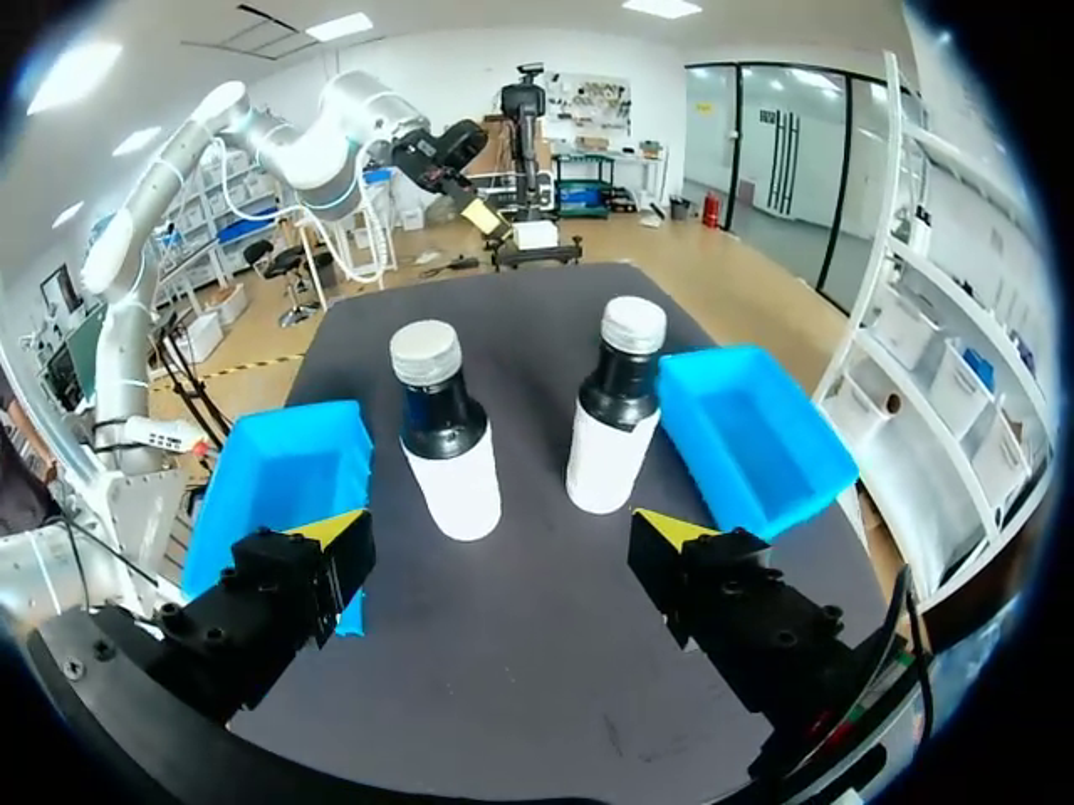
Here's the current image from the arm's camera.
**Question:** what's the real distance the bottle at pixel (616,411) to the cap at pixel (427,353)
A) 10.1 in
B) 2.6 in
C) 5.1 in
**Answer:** C

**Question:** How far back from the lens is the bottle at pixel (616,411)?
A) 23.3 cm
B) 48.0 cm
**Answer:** A

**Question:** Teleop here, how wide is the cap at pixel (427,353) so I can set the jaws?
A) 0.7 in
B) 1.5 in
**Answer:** B

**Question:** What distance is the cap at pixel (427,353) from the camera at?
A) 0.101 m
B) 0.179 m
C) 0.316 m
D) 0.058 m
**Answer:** B

